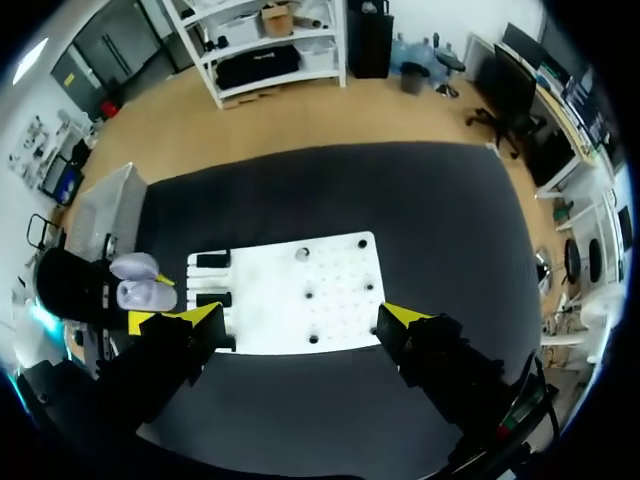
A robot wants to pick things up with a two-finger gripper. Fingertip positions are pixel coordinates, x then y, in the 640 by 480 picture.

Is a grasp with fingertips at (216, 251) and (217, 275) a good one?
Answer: Yes

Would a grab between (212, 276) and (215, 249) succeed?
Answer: Yes

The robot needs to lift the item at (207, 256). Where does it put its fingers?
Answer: [[217, 249], [218, 276]]

